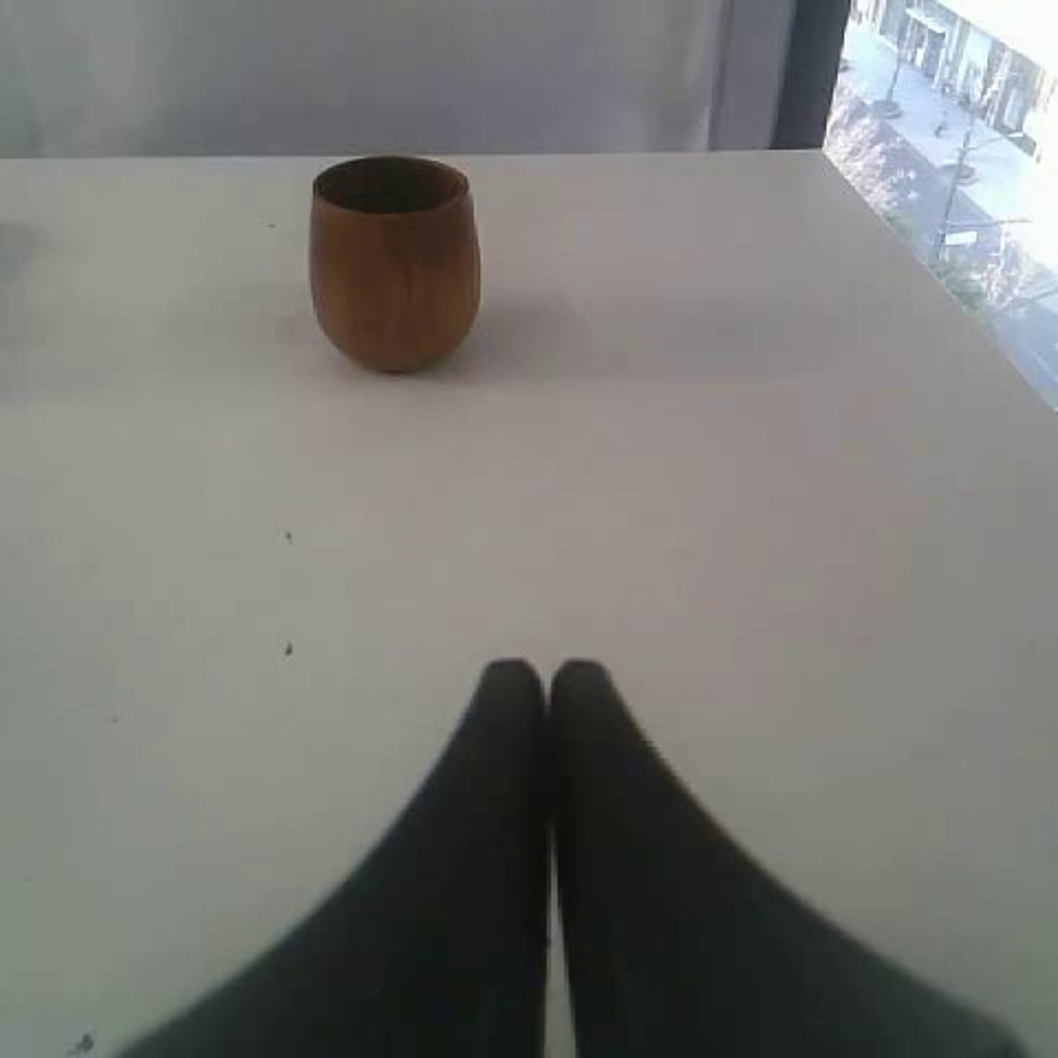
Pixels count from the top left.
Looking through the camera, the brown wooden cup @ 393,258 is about 17.5 inches away.
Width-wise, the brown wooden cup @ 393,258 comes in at 2.9 inches.
